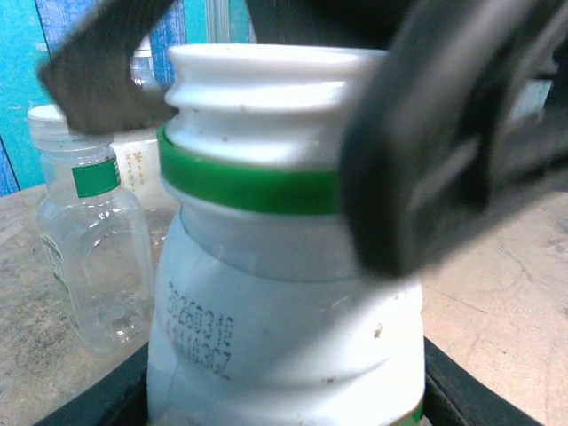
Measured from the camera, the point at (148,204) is 13.7 inches away.
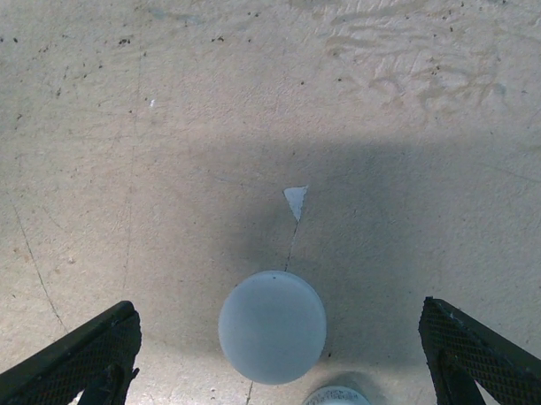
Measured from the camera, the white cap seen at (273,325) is 4.7 inches away.
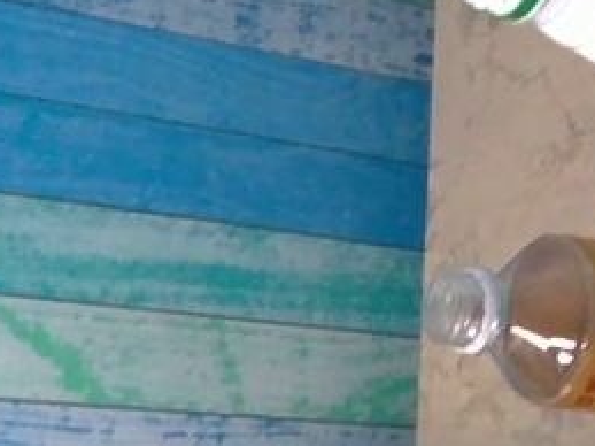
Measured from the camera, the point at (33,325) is 28.2 inches away.
